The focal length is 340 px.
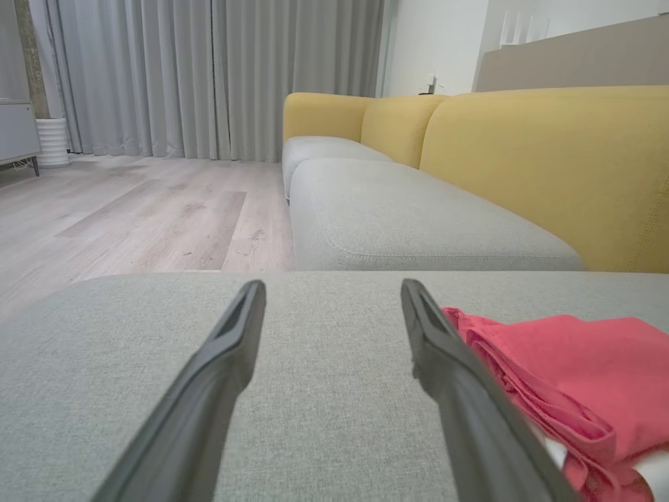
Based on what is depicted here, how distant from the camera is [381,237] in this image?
64.1cm

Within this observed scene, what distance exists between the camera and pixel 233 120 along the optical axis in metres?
3.421

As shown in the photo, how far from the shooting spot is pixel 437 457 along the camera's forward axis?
0.193 meters

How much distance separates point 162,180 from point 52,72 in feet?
5.716

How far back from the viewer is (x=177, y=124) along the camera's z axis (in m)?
3.343

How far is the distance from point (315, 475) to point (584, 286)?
0.430 m

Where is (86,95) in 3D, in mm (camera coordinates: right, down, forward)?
(-2293, -1442, 3104)

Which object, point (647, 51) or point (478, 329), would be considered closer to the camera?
point (478, 329)

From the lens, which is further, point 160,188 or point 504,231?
point 160,188

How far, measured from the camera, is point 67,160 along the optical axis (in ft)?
8.790

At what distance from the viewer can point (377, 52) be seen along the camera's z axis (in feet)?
11.262

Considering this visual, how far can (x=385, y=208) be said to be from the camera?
2.516ft

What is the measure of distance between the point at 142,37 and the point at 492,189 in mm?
3409

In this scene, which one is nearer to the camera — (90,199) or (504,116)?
(504,116)

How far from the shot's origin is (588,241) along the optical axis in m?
0.733

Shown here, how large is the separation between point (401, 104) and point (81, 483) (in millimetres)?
2062

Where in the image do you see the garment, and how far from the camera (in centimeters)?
(611,384), 20.3 centimeters

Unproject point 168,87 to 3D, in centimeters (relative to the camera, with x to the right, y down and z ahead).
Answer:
(-155.6, -153.9, 321.2)
